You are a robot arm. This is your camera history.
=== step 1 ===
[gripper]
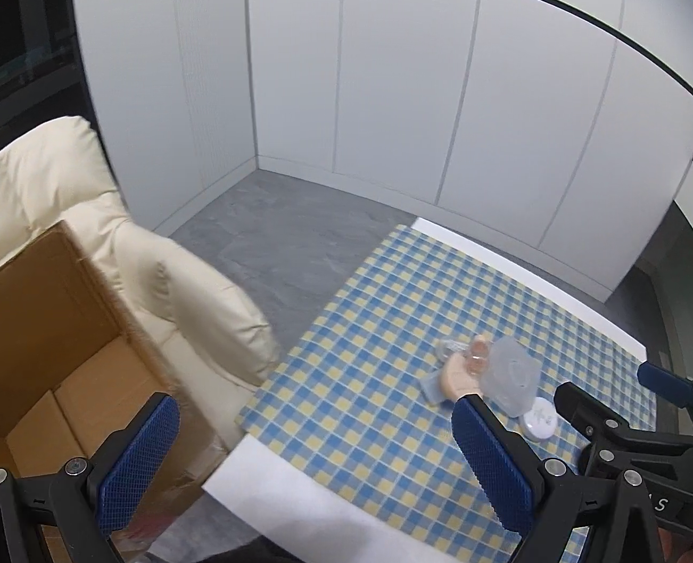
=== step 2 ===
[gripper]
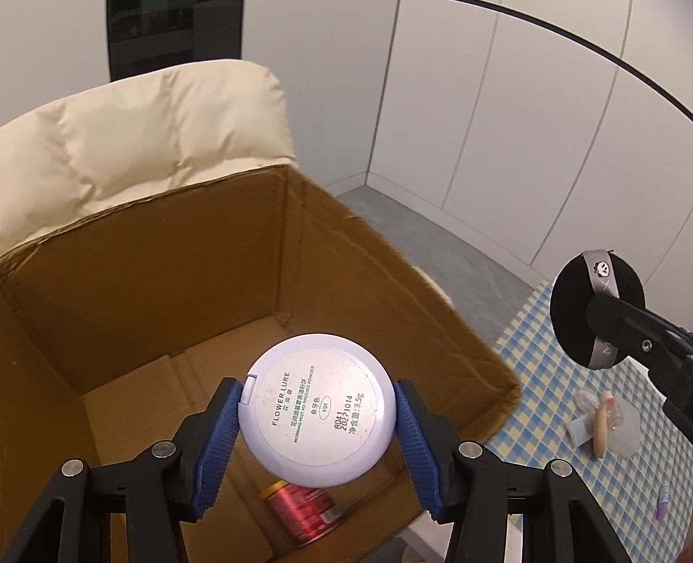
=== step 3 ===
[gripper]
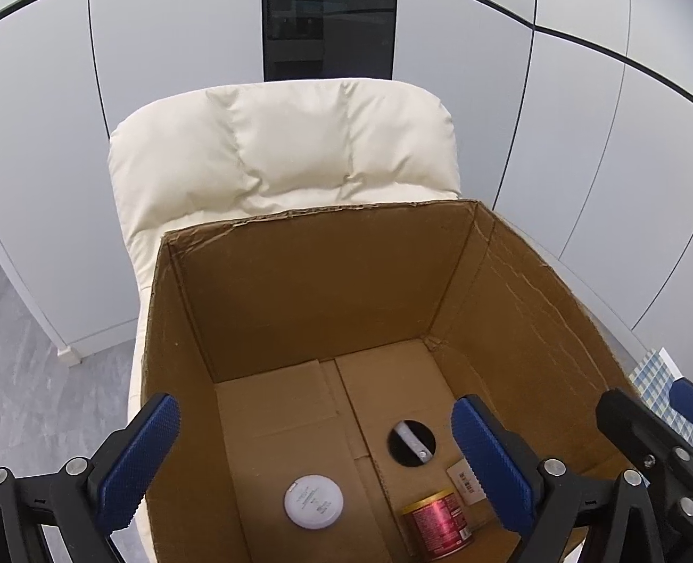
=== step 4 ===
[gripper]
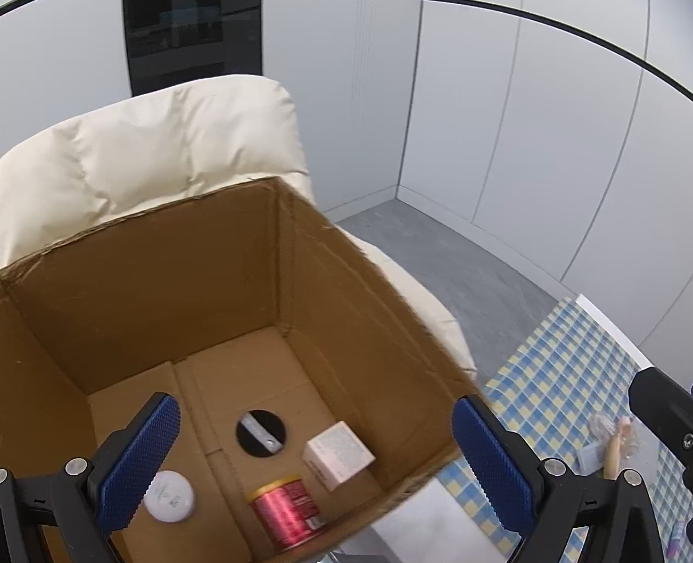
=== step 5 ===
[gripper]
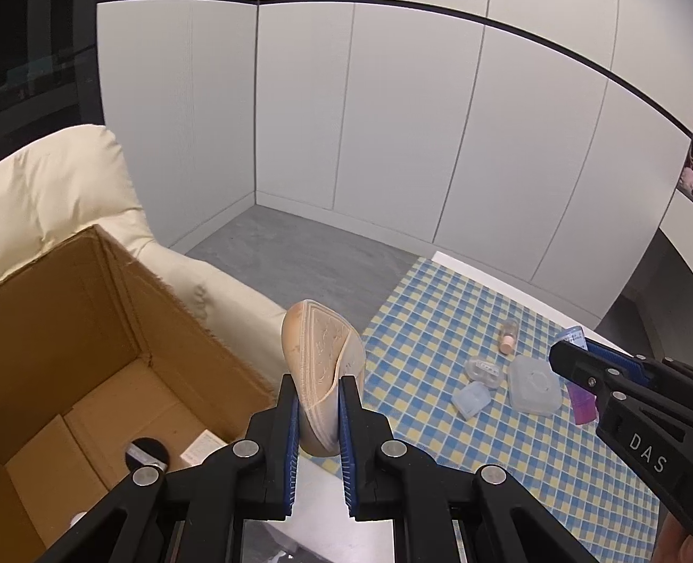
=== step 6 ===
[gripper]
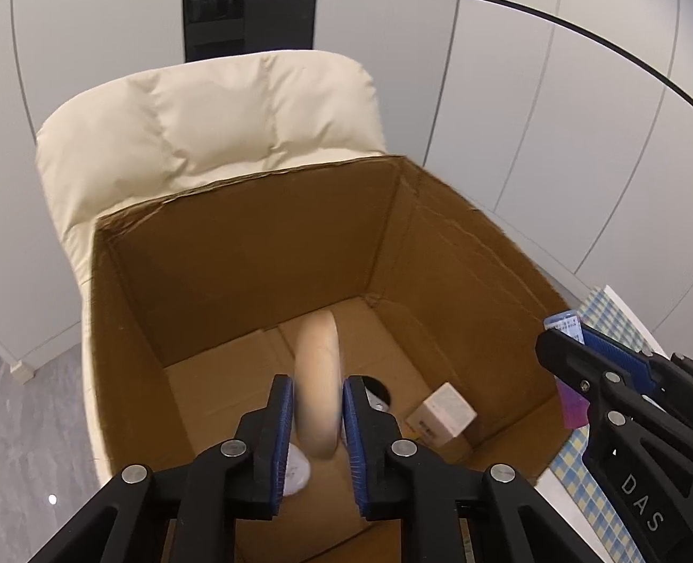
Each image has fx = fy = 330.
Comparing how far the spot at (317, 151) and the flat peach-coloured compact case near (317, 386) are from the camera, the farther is the spot at (317, 151).
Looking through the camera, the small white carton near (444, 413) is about 0.31 metres away.
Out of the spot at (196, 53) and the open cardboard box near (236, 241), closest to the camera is the open cardboard box near (236, 241).
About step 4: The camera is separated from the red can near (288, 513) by 0.22 metres.
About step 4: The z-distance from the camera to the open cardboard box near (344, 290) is 0.26 metres.
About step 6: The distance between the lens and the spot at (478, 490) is 0.06 metres.
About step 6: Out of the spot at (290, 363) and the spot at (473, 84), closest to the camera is the spot at (290, 363).
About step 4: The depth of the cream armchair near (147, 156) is 0.38 metres.
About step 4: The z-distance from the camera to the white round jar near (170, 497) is 0.23 metres.
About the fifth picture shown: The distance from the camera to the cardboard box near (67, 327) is 0.26 metres.
